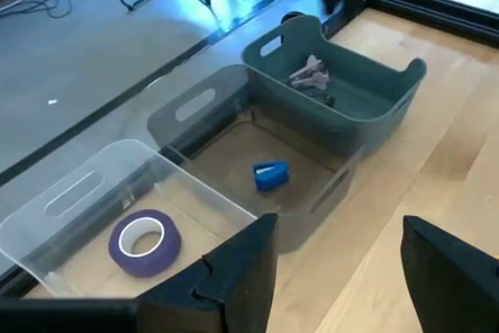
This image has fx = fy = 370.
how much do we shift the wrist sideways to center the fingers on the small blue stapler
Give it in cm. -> 4.9 to the left
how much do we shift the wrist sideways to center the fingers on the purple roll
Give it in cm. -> 17.3 to the left
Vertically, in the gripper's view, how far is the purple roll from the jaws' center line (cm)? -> 14.1 down
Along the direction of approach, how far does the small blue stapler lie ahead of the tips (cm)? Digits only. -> 27.8
